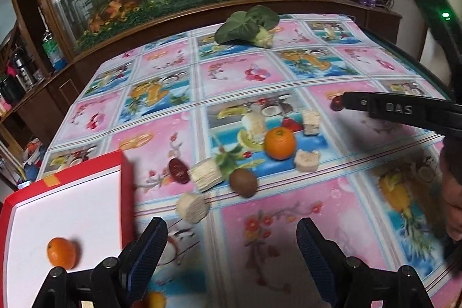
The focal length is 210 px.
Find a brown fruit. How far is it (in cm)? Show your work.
Position in the image: (242, 180)
Edge pixels: (229, 175), (257, 189)
Span in the image = sqrt((257 - 229)^2 + (189 - 175)^2) = 31 px
Physical span: about 2.6 cm
Distance from the camera = focal length * physical span / span in the image = 210 * 2.6 / 31 = 17.6 cm
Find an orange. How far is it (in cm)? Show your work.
Position in the image: (280, 141)
Edge pixels: (280, 126), (280, 159)
Span in the image = 159 - 126 = 33 px
Physical span: about 3.1 cm
Distance from the camera = focal length * physical span / span in the image = 210 * 3.1 / 33 = 19.7 cm
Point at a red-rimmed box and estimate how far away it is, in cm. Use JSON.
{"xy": [83, 203], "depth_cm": 19.2}
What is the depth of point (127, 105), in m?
0.32
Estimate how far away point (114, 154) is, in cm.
20.0
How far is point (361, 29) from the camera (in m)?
0.43
